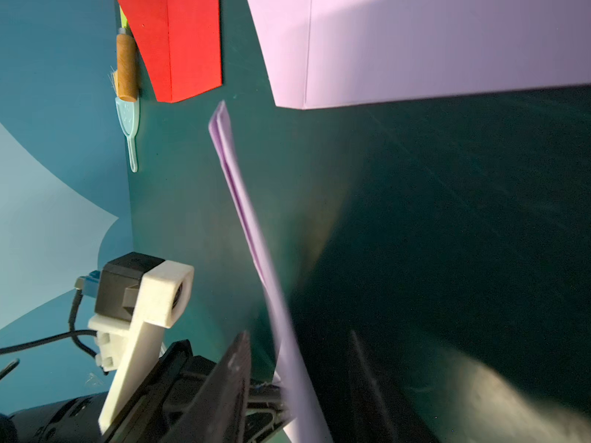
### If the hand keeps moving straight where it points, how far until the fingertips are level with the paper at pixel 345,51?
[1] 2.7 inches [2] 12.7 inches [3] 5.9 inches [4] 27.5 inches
1

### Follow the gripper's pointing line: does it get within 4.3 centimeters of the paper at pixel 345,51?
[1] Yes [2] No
2

